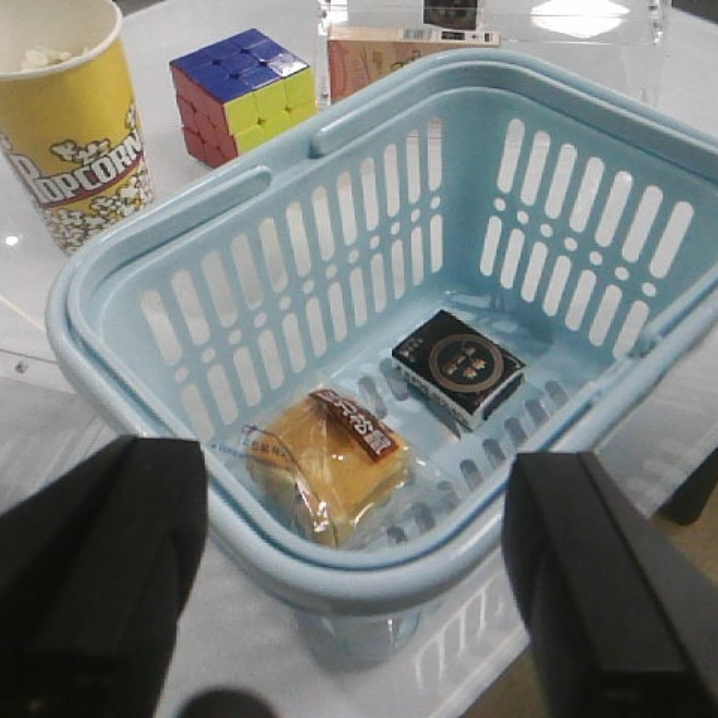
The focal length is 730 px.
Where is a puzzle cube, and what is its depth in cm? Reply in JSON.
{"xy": [246, 90], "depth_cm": 59.7}
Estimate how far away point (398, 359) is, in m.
0.49
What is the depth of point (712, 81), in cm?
75.0
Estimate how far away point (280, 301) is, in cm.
44.1
